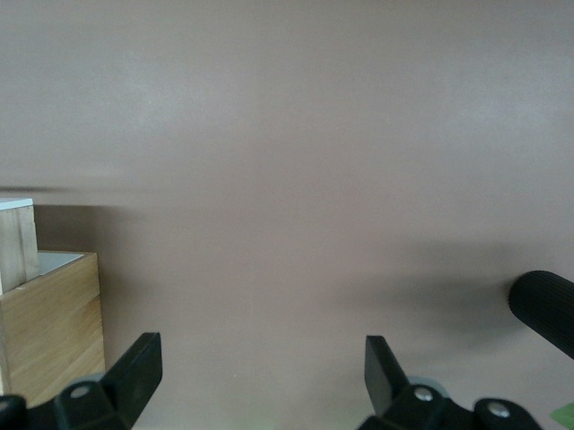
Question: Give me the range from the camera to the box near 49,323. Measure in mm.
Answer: 474mm

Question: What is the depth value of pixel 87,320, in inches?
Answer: 22.2in

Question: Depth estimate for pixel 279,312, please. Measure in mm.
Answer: 597mm

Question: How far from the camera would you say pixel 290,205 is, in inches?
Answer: 22.1in

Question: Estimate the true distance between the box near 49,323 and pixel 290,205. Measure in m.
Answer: 0.381m

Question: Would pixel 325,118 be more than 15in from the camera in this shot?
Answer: Yep

